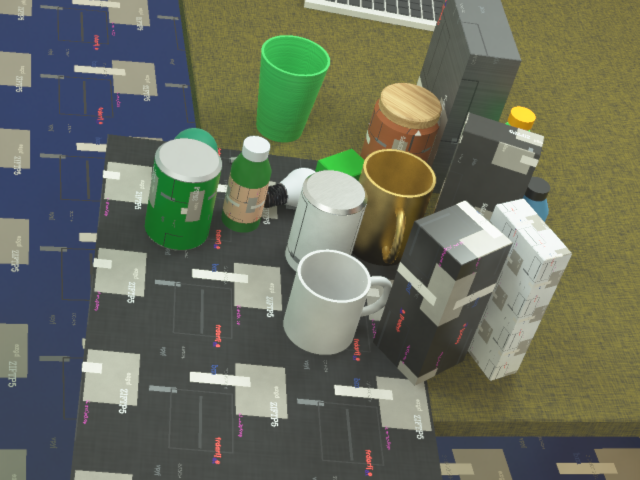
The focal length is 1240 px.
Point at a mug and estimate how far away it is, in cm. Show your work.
Position in the image: (389, 208)
Endpoints: (372, 263), (405, 152)
Size in the image = sqrt((405 - 372)**2 + (263 - 152)**2) = 116 px
True size ~ 13.6 cm
Distance from the camera = focal length * true size / size in the image = 1240 * 13.6 / 116 = 145.4 cm
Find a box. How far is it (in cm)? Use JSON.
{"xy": [467, 71], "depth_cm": 146.1}
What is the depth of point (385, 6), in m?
1.877
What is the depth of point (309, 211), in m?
1.362
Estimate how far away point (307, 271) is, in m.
1.349
